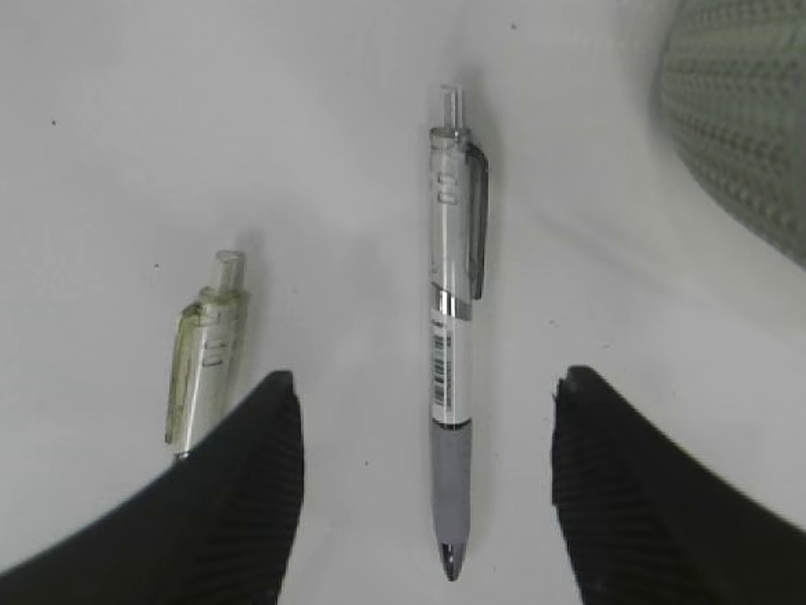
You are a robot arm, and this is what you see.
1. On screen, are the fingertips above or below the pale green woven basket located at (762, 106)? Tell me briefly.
In the picture, the fingertips are below the pale green woven basket located at (762, 106).
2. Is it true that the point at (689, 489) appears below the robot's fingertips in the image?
Yes.
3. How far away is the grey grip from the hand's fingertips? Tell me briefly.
9.1 cm in a straight line.
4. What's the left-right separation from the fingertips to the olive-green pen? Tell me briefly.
Approximately 5.9 cm to the left.
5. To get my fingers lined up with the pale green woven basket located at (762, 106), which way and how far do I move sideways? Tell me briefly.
Close to 5.4 cm to the right.
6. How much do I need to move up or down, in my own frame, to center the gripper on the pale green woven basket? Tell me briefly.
Roughly 4.8 cm up.
